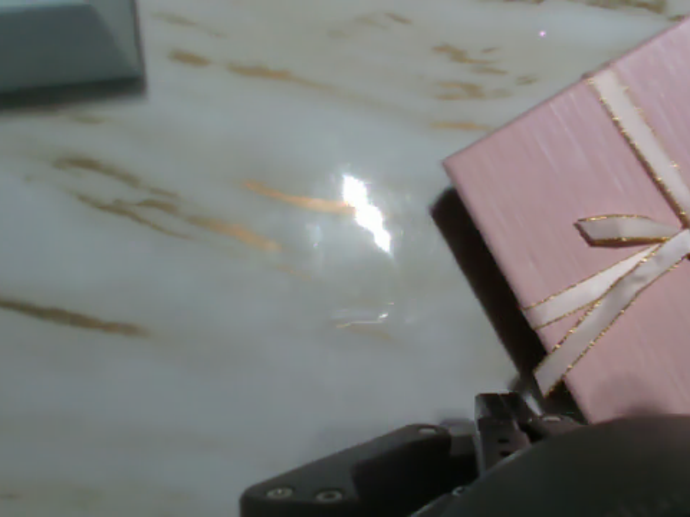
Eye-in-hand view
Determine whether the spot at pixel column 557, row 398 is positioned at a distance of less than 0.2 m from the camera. No
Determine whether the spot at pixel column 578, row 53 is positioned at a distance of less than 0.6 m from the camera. Yes
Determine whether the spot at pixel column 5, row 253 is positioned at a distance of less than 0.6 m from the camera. Yes
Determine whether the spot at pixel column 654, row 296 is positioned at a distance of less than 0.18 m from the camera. No
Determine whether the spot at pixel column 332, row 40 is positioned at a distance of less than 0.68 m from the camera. Yes
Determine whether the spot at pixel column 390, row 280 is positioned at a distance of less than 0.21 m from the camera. No
